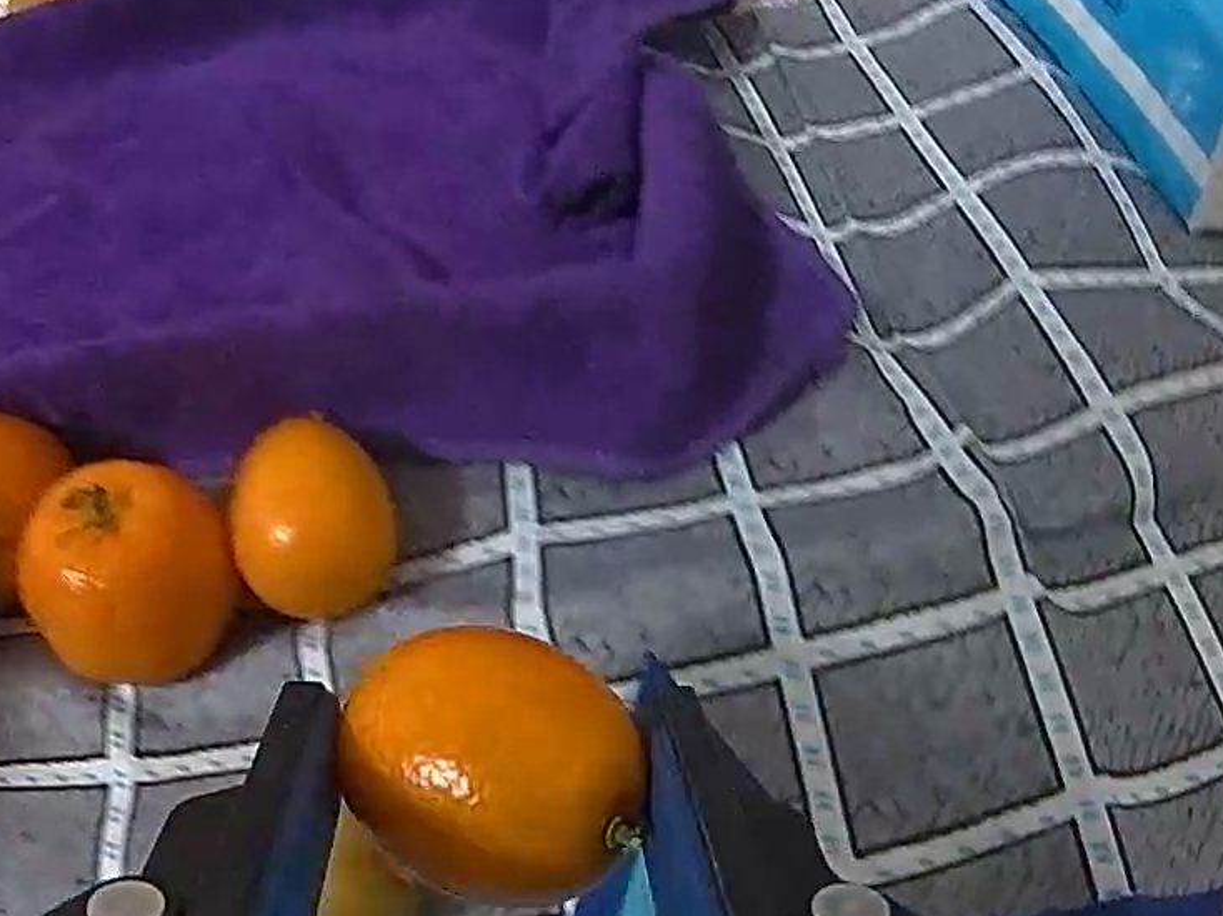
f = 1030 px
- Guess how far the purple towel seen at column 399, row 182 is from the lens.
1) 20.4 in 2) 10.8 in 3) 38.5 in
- 2) 10.8 in
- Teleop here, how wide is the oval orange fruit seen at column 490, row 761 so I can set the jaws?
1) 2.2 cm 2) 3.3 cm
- 2) 3.3 cm
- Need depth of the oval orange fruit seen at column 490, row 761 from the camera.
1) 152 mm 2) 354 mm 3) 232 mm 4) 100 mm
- 4) 100 mm
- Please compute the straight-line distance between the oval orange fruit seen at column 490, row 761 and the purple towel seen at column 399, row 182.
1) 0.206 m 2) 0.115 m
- 1) 0.206 m
